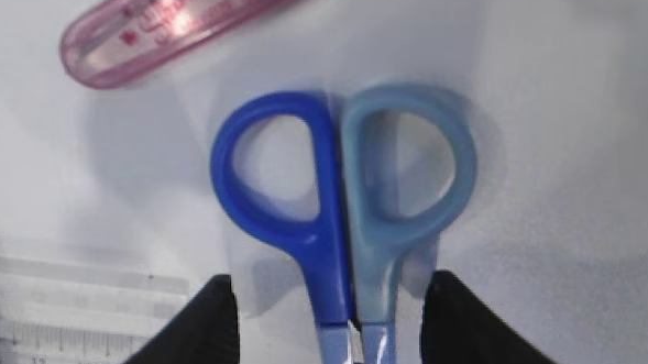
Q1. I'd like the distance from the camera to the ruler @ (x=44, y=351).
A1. Approximately 12 centimetres.

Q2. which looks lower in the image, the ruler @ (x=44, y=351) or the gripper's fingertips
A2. The ruler @ (x=44, y=351) is lower in the image.

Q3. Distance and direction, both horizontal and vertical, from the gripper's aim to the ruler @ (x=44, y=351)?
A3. Left: 6 centimetres / down: 1 centimetre.

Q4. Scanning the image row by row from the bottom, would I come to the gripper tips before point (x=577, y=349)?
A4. No.

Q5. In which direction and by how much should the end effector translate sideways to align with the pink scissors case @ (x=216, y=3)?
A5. Left: 2 centimetres.

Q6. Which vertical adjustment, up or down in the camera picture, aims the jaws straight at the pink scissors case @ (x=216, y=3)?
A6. Up.

